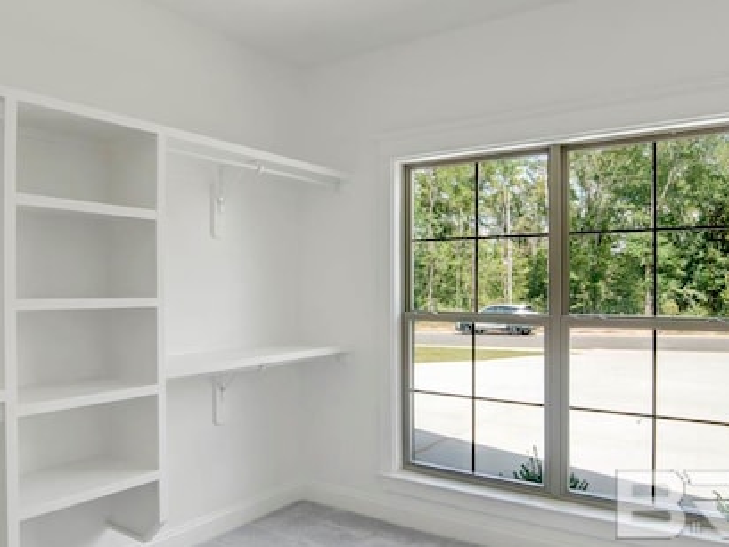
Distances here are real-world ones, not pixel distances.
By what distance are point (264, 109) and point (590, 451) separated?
2526 millimetres

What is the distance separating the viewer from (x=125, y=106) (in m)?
2.74

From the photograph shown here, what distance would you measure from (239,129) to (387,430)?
6.12 feet

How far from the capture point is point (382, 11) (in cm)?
296

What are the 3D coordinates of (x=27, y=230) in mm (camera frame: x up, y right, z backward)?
(168, -1335, -2364)

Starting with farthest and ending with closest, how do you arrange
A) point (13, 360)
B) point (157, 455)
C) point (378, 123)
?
1. point (378, 123)
2. point (157, 455)
3. point (13, 360)

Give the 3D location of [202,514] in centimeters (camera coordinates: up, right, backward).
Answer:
(-124, -83, -303)

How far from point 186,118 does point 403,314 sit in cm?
155

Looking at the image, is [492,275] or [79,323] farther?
[492,275]

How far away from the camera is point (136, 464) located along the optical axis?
2425mm

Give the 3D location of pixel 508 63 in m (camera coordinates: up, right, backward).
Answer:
(1.03, 0.71, -3.00)

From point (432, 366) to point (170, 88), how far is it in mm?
1992

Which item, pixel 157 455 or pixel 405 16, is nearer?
pixel 157 455

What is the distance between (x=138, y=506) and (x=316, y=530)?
41.5 inches

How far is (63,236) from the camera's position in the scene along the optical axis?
246cm

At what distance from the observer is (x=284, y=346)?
3.42 meters

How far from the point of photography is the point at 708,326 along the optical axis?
100 inches

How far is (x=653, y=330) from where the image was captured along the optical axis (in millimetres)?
2686

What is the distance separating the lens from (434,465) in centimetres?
330

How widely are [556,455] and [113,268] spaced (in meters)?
2.22

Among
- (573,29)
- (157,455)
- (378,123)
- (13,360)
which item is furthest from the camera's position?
(378,123)

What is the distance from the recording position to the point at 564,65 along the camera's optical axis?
286 centimetres
